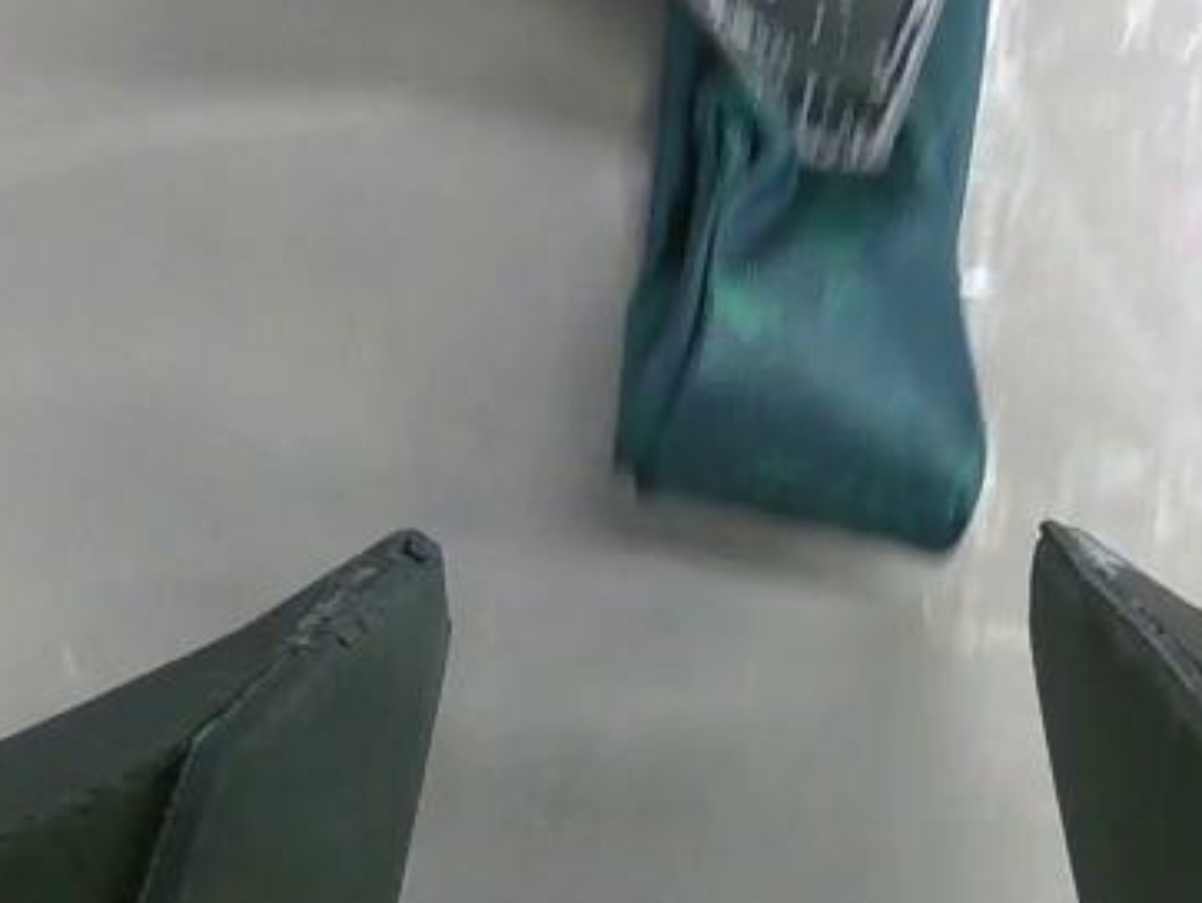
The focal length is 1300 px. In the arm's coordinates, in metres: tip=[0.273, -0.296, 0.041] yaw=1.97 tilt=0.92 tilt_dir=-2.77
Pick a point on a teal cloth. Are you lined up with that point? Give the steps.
Teal cloth: pixel (798, 380)
Spot straight below the gripper: (728, 548)
Gap right in the picture ≈ 0.008 m
Gap up in the picture ≈ 0.022 m
Picture right, in the arm's axes = (cos(yaw), sin(yaw)) = (cos(1.97), sin(1.97)) = (-0.389, 0.921)
Picture up, in the arm's axes = (-sin(yaw), cos(yaw)) = (-0.921, -0.389)
Move = gap right × picture right + gap up × picture up = 0.008 × (-0.389, 0.921) + 0.022 × (-0.921, -0.389) = (-0.023, -0.001) m
New position = tip + move = (0.273, -0.296) + (-0.023, -0.001) = (0.250, -0.297) m
Length of the move = √((-0.023)² + (-0.001)²) = 0.023 m
Lined up (within 0.02 m)? 0.023 ≥ 0.02, so no
